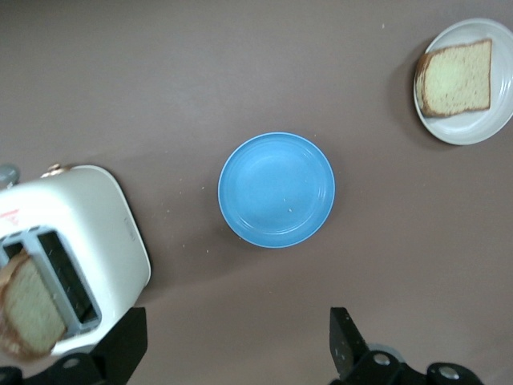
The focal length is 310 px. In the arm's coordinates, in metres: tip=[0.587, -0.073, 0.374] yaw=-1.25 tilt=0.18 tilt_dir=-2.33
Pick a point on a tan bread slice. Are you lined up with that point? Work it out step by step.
Tan bread slice: pixel (28, 310)
Going straight down, the gripper lands at: (234, 179)
Offset right in the image ≈ -0.234 m
Offset up in the image ≈ -0.101 m
Image right, in the arm's axes = (cos(yaw), sin(yaw)) = (cos(-1.25), sin(-1.25)) = (0.315, -0.949)
Image up, in the arm's axes = (-sin(yaw), cos(yaw)) = (0.949, 0.315)
Move = offset right * image right + offset up * image up = -0.234 * (0.315, -0.949) + (-0.101) * (0.949, 0.315) = (-0.170, 0.190) m
New position = tip + move = (0.587, -0.073) + (-0.170, 0.190) = (0.417, 0.117) m
Length of the move = sqrt((-0.170)^2 + 0.190^2) = 0.255 m
Lined up (within 0.02 m)? 0.255 >= 0.02, so no
